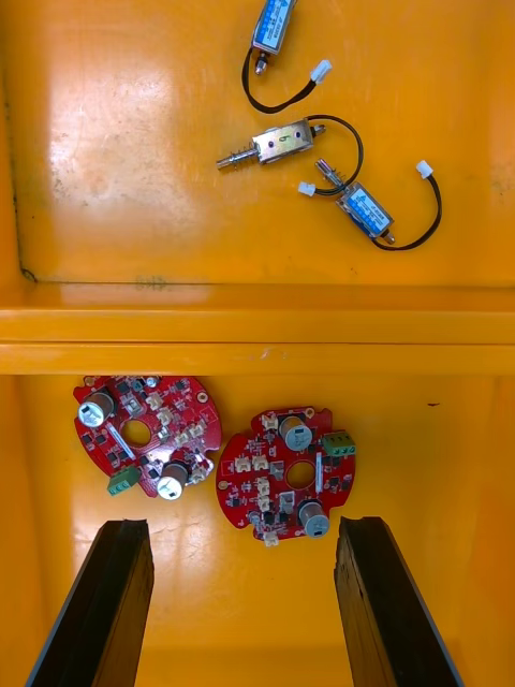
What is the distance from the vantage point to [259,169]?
237mm

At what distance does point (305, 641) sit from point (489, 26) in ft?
1.348

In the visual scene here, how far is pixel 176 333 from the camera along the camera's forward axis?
0.621ft

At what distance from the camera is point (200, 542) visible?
0.935ft

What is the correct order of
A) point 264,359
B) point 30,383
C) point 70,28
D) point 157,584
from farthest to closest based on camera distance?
1. point 157,584
2. point 30,383
3. point 70,28
4. point 264,359

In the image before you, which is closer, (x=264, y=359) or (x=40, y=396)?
(x=264, y=359)

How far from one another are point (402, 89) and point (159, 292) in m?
0.175

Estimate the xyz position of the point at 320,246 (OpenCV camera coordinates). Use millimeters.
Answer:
(43, -51, 247)

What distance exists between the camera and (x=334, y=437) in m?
0.263

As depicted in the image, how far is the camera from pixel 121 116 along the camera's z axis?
0.748 feet

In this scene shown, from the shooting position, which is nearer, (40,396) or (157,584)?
(40,396)

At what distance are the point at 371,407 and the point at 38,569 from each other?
0.249 meters

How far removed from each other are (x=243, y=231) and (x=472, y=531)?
25.9 centimetres

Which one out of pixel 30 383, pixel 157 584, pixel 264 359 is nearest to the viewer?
pixel 264 359

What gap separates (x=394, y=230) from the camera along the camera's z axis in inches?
9.70

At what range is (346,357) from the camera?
0.194 meters

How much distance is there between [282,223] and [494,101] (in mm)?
136

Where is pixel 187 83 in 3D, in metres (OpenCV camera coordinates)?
(-0.032, -0.135, 0.226)

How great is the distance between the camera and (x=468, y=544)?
0.967ft

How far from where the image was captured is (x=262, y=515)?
26.8cm

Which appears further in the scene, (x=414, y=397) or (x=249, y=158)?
(x=414, y=397)

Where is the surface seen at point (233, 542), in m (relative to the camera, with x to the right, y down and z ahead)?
(-0.009, 0.143, 0.286)

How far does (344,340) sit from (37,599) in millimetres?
274
